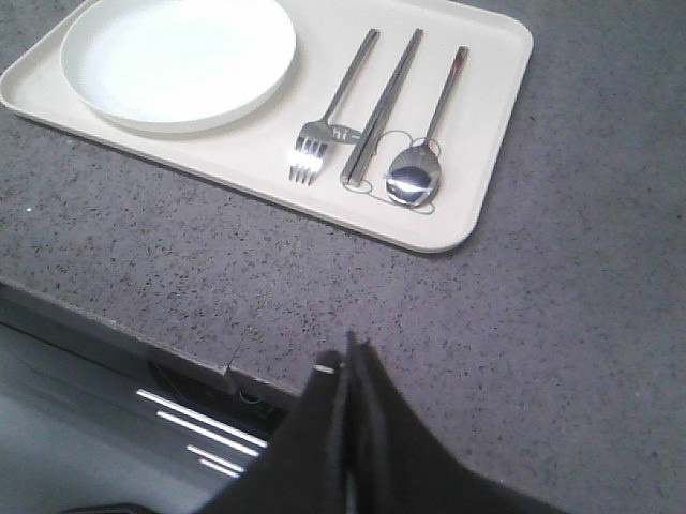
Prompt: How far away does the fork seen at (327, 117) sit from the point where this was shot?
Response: 40.9 centimeters

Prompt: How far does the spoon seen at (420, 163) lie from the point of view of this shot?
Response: 37.5 centimeters

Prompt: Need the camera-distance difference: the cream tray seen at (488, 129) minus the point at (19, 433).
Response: -54.4 centimeters

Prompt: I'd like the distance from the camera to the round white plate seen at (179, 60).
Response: 44.1 centimeters

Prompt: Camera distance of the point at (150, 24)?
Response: 46.6 centimeters

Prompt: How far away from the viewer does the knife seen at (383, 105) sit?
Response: 41.9 centimeters

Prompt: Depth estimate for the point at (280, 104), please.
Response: 42.1 centimeters

